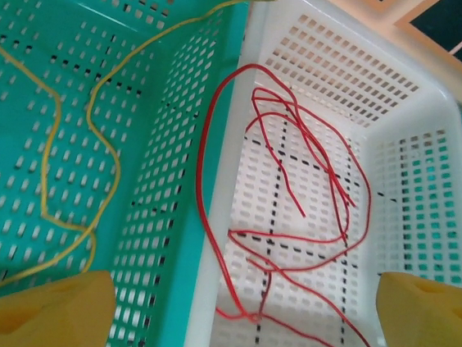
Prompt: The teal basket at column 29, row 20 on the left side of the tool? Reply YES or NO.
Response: YES

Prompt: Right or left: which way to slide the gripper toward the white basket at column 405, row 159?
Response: right

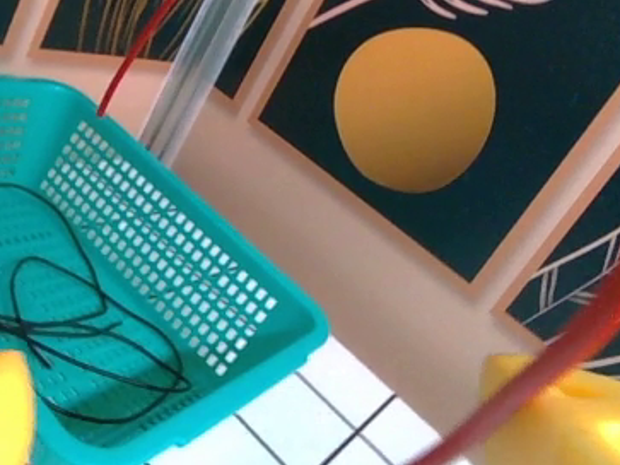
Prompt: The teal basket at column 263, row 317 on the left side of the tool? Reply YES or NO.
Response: NO

